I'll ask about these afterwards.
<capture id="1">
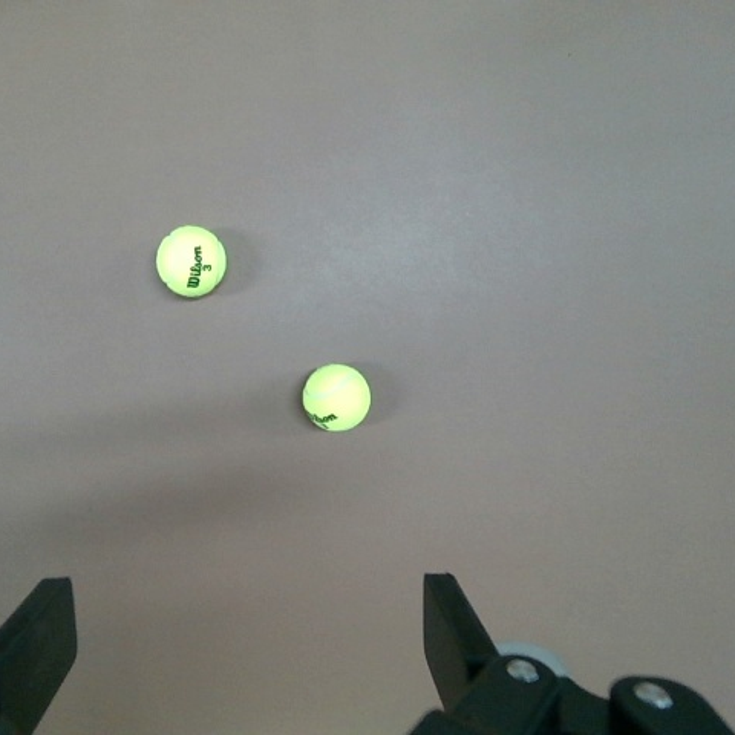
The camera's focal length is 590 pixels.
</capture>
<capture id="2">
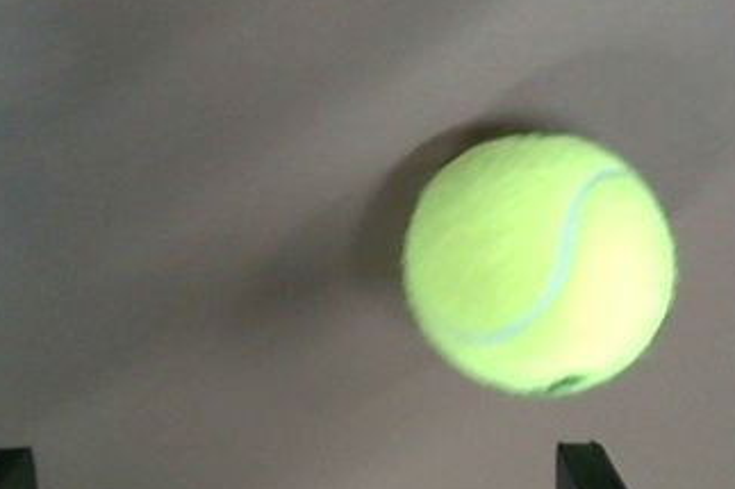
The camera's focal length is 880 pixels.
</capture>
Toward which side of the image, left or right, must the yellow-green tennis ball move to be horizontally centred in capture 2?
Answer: left
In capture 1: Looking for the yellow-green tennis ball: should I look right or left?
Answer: left
